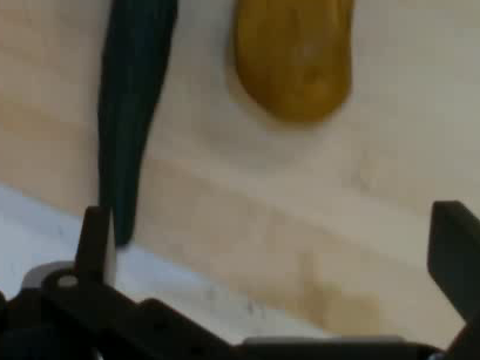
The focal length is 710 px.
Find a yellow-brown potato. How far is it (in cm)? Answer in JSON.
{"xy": [292, 41], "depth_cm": 33.7}
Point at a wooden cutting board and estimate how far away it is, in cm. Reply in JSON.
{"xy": [308, 219], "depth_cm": 35.8}
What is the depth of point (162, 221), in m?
0.376
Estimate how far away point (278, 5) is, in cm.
34.1
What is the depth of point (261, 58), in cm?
34.5
